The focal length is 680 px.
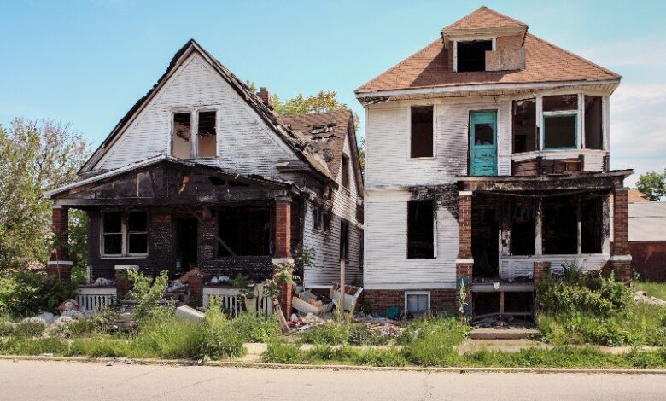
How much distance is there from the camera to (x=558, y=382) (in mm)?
10727

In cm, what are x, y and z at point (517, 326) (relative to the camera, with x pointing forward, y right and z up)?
(1748, 471, -322)

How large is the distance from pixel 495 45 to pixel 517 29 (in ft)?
2.62

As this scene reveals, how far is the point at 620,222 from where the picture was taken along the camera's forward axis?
1775 centimetres

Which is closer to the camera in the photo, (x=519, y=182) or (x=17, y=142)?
(x=519, y=182)

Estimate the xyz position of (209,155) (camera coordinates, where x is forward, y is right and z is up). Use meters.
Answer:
(25.34, -4.57, 1.66)

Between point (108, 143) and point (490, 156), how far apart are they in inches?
506

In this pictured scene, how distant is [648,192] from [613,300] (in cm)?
6774

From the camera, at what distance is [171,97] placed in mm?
22984

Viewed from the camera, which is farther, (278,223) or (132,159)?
(132,159)

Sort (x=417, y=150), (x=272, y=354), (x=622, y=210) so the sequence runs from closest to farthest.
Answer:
1. (x=272, y=354)
2. (x=622, y=210)
3. (x=417, y=150)

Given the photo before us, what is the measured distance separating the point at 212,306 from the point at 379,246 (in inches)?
319

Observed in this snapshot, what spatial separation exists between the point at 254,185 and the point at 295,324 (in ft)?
13.7

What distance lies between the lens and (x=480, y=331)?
16234 millimetres

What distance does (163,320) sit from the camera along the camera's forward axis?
15.1m

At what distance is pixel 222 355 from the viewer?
44.0 feet

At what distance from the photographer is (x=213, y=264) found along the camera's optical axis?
21.5 meters

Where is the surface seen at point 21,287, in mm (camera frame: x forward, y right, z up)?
(19500, -8877, -2472)

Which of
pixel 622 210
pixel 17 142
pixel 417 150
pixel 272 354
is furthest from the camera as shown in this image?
pixel 17 142

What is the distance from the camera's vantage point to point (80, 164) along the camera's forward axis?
113ft

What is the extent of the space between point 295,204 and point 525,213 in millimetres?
7115

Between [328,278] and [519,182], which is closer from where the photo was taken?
[519,182]

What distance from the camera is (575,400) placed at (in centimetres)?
926
